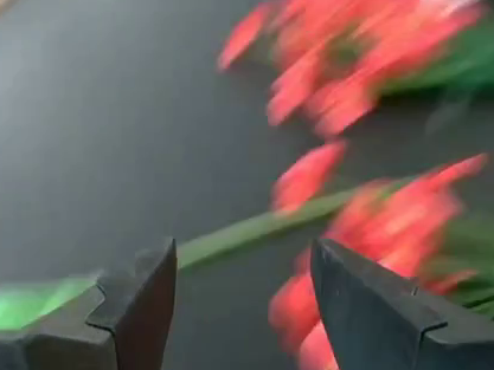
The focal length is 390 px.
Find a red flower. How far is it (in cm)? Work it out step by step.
Position in the image: (301, 181)
Edge pixels: (296, 161), (320, 186)
Size in pixels = sqrt((320 - 296)^2 + (186 - 161)^2) = 35 px
True size: about 1.9 cm
Depth = focal length * true size / size in pixels = 390 * 1.9 / 35 = 21.2 cm
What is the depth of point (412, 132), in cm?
26.4
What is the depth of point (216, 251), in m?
0.23
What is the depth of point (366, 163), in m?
0.26
